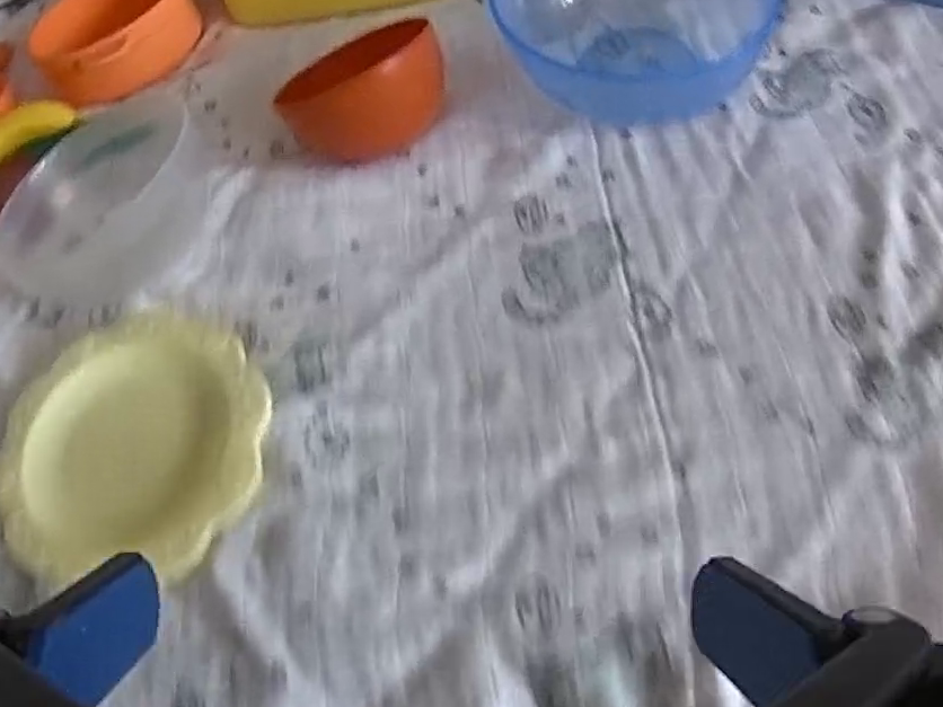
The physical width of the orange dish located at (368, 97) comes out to 5.8cm.
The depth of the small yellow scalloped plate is 25.6cm.
